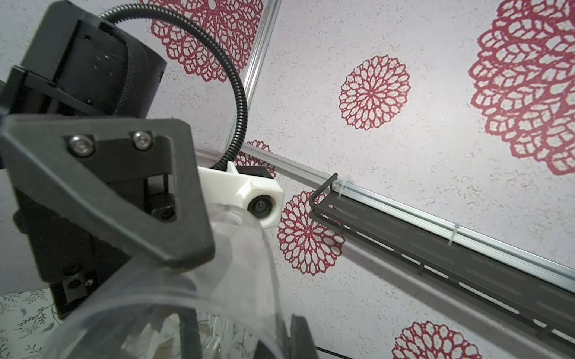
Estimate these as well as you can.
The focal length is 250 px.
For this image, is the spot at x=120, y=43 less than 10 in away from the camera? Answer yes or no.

Yes.

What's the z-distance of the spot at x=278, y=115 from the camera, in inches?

30.8 in.

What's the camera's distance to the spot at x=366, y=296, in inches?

22.1 in.

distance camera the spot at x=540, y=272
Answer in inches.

15.2 in.

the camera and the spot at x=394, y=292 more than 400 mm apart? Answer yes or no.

Yes.

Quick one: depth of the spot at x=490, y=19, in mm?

487 mm.

